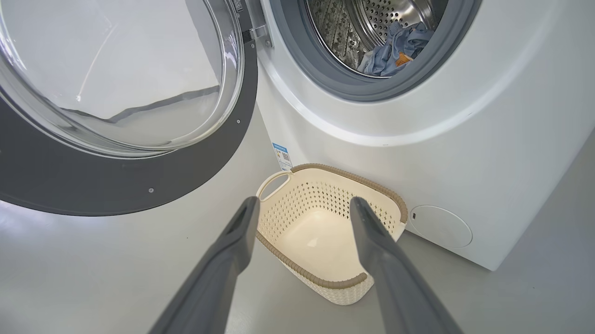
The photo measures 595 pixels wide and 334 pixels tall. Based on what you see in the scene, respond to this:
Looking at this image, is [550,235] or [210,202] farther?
[210,202]

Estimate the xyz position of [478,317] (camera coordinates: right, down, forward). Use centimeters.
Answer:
(28.1, 23.7, 34.4)

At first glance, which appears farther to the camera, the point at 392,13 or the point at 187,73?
the point at 392,13

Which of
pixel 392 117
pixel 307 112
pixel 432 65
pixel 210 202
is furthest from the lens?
pixel 210 202

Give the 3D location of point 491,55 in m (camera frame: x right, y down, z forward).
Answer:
(0.207, -0.121, 0.237)

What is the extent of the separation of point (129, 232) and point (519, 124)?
910 mm

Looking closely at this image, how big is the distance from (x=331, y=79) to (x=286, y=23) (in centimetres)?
12.8

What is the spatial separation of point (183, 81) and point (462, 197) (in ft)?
1.59

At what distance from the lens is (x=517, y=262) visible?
15.33 inches

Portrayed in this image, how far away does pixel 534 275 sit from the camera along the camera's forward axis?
0.37 m

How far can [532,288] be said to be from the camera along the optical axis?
1.169 ft

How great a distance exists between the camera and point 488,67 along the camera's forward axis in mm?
243

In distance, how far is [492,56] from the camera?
0.24 metres

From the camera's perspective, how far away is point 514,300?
349 mm

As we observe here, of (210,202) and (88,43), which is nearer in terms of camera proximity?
(88,43)

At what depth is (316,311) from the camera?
0.40 m

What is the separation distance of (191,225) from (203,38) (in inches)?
19.36

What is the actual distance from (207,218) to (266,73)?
1.421 feet

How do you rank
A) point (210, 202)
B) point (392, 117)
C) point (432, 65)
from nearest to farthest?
point (432, 65), point (392, 117), point (210, 202)

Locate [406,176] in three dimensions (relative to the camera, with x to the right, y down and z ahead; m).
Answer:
(0.184, 0.016, 0.389)

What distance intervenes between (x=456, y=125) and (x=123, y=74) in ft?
1.57

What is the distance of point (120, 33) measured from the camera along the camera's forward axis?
1.046 feet

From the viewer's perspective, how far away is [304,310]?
407mm
